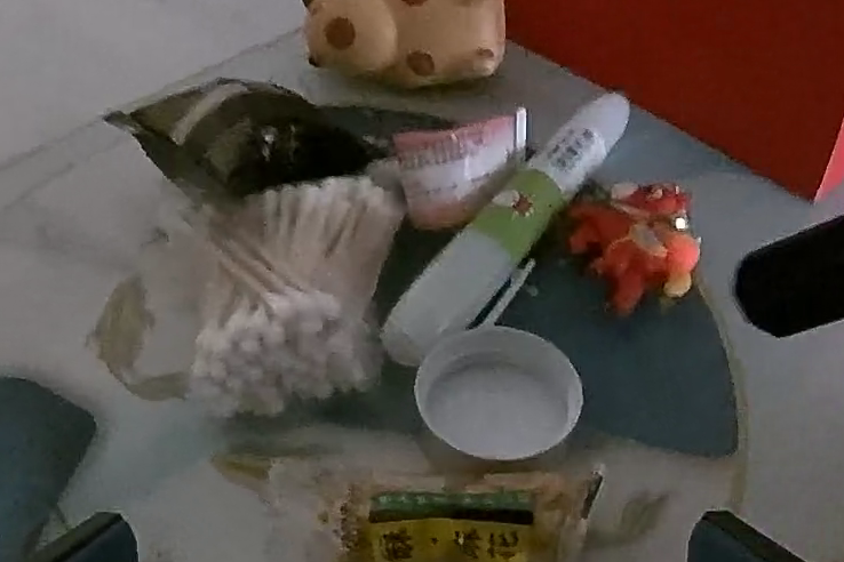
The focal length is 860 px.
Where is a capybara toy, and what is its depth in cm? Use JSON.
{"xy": [407, 24], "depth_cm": 29.6}
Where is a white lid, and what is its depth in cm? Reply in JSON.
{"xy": [499, 395], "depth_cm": 20.9}
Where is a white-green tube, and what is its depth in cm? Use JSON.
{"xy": [516, 230], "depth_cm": 24.1}
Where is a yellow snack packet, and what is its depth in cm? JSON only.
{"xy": [459, 527], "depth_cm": 17.6}
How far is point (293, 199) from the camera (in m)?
0.246
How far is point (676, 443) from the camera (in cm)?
21.0
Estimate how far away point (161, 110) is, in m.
0.253
